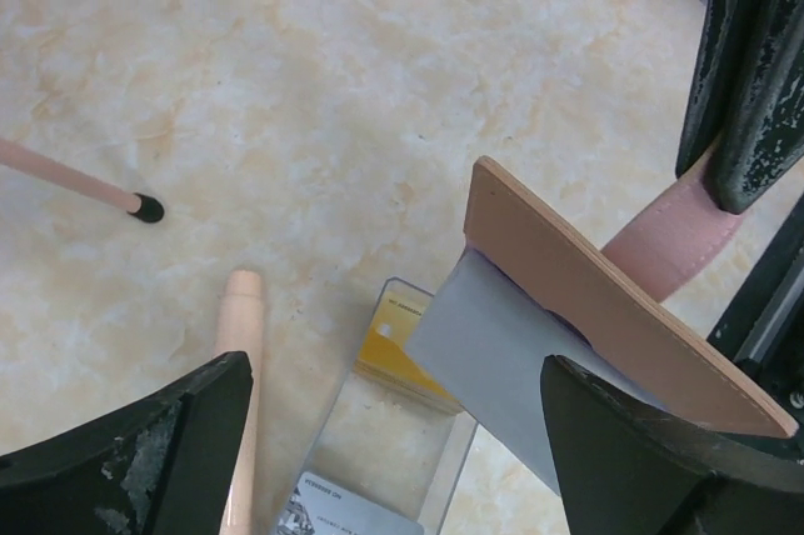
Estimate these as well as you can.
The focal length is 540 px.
How far must I push the gripper forward so the fingertips line up with the leather seen at <517, 230>?
3.3 cm

Relative to the hand, does the leather seen at <517, 230> fall on the left or right?
right

